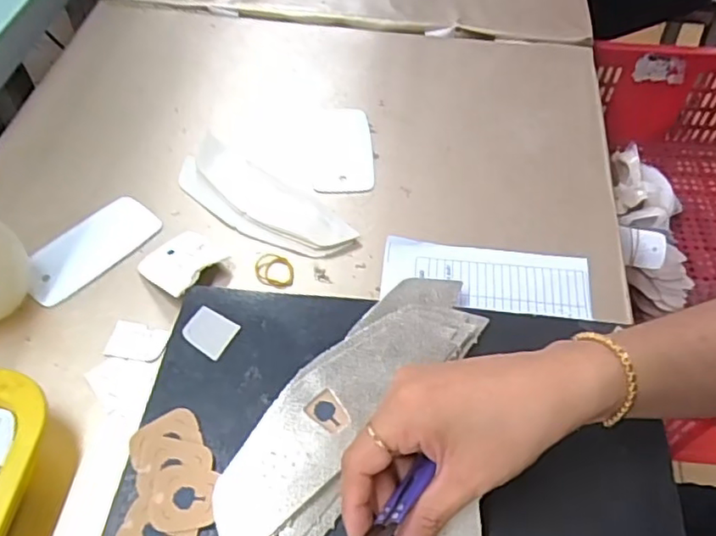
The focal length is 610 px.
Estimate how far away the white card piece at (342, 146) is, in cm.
52.5
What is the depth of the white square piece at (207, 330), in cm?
38.6
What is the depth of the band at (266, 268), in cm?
44.7
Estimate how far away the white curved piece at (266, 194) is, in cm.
48.1
